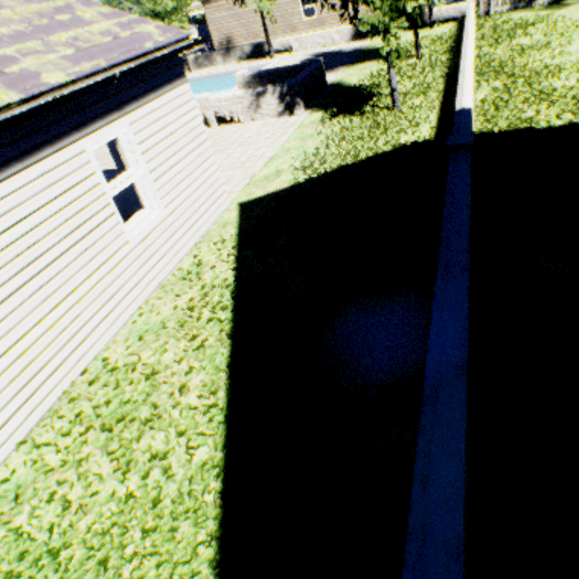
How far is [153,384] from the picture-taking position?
6393 millimetres

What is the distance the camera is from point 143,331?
750 cm

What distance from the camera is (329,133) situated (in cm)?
1294

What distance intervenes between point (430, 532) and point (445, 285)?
103 inches

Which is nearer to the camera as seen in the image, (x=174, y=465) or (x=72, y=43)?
(x=174, y=465)

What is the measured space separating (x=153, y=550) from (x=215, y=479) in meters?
0.76

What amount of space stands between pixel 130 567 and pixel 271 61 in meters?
25.6

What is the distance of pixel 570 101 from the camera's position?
1077cm

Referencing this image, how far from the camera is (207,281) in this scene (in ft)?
27.0

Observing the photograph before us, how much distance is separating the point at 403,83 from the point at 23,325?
1403 cm

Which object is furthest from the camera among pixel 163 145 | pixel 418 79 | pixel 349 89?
pixel 349 89

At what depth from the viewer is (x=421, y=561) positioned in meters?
3.14

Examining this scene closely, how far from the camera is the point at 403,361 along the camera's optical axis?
5.59 m

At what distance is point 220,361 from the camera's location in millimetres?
6424

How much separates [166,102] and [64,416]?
5.31 metres

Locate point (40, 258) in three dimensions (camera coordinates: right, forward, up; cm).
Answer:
(-308, 636, 43)

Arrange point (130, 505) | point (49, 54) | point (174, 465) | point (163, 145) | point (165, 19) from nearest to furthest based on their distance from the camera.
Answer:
point (130, 505), point (174, 465), point (49, 54), point (163, 145), point (165, 19)

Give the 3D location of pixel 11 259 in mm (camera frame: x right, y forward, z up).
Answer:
(-3234, 6007, 388)

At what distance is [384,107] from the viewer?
13.9 metres

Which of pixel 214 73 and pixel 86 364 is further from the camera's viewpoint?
pixel 214 73

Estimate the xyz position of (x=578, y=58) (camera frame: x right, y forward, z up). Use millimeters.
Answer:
(8772, 13420, 7001)

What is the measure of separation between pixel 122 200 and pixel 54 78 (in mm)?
5138

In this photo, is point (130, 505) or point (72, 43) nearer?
point (130, 505)
